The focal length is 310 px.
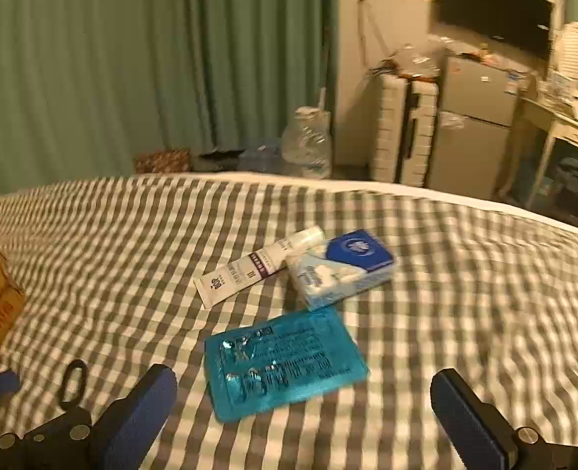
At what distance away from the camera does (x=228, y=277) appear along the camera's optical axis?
0.239 m

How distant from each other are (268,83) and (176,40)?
0.652 meters

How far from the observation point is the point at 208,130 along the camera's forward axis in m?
1.936

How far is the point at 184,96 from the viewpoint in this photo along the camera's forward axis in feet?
5.616

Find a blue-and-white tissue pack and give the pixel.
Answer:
[340, 264]

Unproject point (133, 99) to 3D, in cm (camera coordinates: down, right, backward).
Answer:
(-70.4, -78.0, -129.1)

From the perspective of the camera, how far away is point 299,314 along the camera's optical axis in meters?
0.207

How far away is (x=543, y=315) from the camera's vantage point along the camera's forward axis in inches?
7.19

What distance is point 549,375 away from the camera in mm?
145

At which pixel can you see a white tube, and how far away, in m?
(255, 265), 0.242 m

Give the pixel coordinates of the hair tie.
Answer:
(74, 382)

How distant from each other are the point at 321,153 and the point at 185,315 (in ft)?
4.173

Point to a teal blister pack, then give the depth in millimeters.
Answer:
[283,365], 173 millimeters

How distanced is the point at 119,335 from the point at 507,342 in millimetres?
297

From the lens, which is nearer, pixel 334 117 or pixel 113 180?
pixel 113 180

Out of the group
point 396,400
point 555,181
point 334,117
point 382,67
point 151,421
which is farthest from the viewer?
point 334,117

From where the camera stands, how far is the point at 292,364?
6.82 inches

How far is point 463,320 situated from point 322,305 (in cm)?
10.7

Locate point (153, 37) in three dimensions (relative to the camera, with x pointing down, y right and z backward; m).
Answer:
(-1.101, -0.738, -1.294)

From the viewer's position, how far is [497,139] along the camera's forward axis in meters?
1.220

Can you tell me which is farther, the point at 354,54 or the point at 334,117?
the point at 334,117
